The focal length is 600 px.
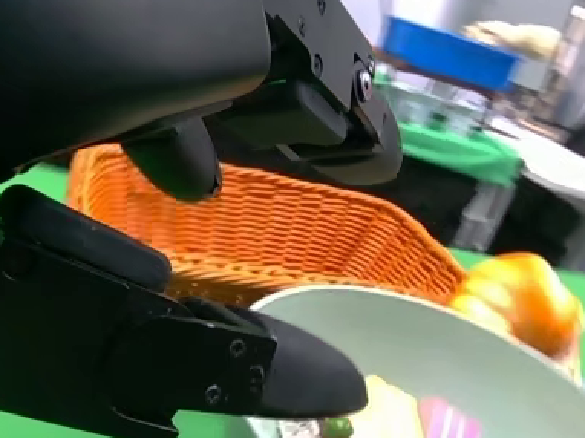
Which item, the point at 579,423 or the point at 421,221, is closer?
the point at 579,423

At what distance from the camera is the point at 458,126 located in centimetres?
113.5

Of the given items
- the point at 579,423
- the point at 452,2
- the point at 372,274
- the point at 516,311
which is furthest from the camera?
the point at 452,2

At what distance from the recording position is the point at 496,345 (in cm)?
34.6

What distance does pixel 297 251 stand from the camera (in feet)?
1.748

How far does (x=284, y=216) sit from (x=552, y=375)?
0.266 m

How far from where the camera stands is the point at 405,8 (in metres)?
2.091

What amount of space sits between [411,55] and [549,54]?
0.301m

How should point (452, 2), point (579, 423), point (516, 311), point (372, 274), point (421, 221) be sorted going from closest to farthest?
1. point (579, 423)
2. point (516, 311)
3. point (372, 274)
4. point (421, 221)
5. point (452, 2)

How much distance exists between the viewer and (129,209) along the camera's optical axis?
1.588ft

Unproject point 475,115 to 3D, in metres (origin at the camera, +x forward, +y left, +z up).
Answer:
(1.143, -0.344, 0.194)

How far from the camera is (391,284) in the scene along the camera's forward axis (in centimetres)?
51.2

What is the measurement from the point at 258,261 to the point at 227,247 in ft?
0.098

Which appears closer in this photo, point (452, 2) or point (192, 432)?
point (192, 432)

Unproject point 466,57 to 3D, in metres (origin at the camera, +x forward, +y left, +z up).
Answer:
(1.148, -0.327, 0.304)

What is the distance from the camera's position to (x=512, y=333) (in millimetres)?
409

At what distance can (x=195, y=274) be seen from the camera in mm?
333

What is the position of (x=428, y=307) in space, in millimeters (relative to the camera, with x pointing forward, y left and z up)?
(352, -80, -52)

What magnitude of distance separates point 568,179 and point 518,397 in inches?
41.71

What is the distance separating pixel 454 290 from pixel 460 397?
103 millimetres

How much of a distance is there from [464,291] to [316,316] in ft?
0.439

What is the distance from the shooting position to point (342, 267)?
0.545m
